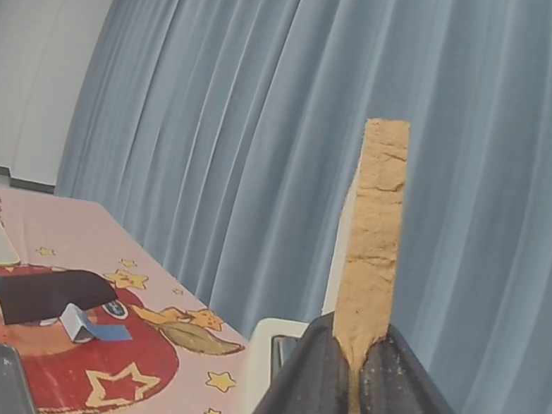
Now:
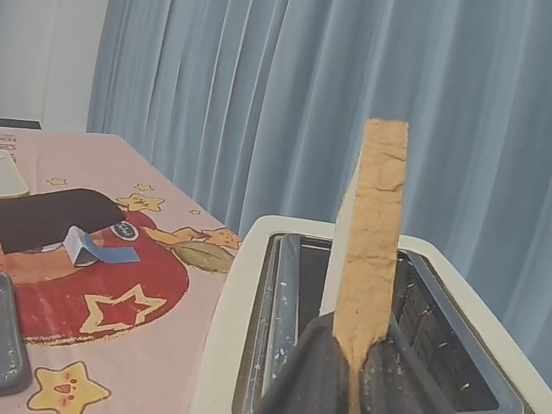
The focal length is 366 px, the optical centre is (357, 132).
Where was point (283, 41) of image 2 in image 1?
[263, 122]
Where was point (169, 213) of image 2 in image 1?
[154, 291]
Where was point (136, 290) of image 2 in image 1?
[132, 368]
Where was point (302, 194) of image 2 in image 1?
[275, 273]
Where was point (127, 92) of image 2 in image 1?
[103, 150]
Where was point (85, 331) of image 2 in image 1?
[91, 404]
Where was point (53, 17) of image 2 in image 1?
[36, 65]
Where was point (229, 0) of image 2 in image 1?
[213, 75]
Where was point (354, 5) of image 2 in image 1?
[333, 94]
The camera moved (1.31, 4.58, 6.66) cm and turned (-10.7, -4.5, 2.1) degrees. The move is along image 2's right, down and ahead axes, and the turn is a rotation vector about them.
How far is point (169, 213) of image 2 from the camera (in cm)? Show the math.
Same point in image 1: (154, 291)
Lens distortion: too large to triangulate
Estimated depth ≈ 56.3 cm
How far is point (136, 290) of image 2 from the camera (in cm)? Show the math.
Same point in image 1: (132, 368)
Lens distortion: too large to triangulate
Estimated depth ≈ 34.0 cm
